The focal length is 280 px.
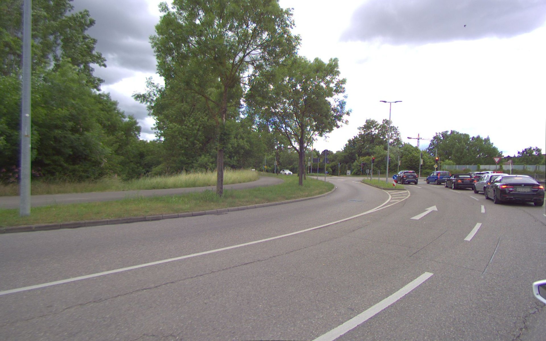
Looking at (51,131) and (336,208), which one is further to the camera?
(51,131)

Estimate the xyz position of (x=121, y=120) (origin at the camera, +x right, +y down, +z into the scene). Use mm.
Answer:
(-20141, -6542, 36751)

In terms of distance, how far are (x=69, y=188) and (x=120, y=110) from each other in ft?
99.8

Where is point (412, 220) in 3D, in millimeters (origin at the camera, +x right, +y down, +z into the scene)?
(4332, 1445, 8816)

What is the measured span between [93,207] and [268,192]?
7.32m

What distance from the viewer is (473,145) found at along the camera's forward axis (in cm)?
7460

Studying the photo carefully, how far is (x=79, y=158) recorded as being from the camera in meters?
14.6

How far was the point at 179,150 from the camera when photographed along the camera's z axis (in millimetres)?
38978

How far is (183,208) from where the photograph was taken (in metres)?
9.50

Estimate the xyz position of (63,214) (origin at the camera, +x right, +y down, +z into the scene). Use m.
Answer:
(-5.65, 1.06, 7.47)

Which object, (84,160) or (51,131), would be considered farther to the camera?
(84,160)

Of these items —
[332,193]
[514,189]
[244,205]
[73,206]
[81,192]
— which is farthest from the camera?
[332,193]

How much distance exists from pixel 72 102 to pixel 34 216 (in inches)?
331

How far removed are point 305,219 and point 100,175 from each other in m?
15.8

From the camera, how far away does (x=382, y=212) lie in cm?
1025

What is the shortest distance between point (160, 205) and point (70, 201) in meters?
3.07

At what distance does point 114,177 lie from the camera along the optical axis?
1839cm

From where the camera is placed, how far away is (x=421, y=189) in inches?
901

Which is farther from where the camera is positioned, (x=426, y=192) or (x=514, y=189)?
(x=426, y=192)

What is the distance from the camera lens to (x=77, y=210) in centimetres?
791

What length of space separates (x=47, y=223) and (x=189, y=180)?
12.4m

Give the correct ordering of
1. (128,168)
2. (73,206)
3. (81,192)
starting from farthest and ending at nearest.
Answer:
1. (128,168)
2. (81,192)
3. (73,206)

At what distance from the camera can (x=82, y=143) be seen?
14604 mm
